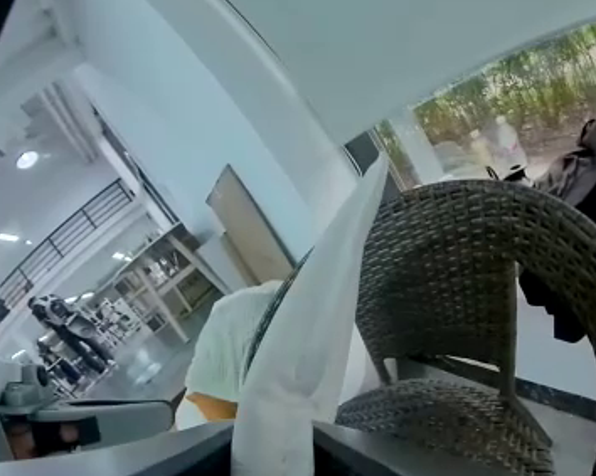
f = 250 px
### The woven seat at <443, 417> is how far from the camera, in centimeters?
33.0

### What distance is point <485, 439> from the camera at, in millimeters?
257

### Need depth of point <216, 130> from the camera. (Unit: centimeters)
94.3

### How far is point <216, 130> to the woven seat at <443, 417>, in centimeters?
109.3

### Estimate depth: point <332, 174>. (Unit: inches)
33.9

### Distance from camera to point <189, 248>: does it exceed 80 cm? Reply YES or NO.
YES

